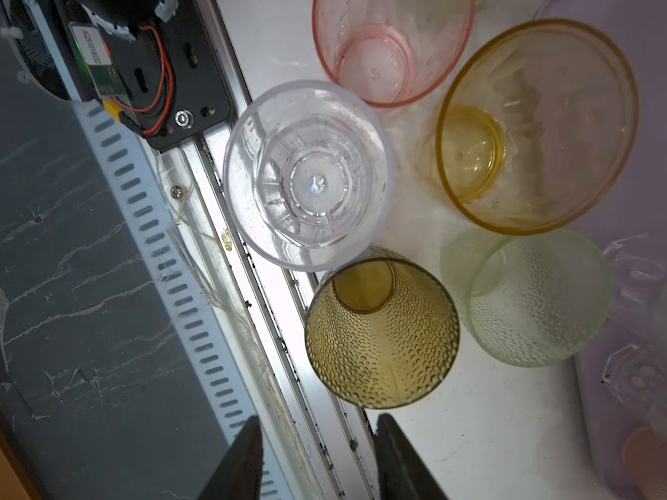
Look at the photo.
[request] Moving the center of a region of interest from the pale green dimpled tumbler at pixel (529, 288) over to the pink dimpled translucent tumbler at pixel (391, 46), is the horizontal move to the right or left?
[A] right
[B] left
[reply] B
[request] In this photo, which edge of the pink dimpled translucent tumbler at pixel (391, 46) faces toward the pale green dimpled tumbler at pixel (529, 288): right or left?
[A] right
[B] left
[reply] A
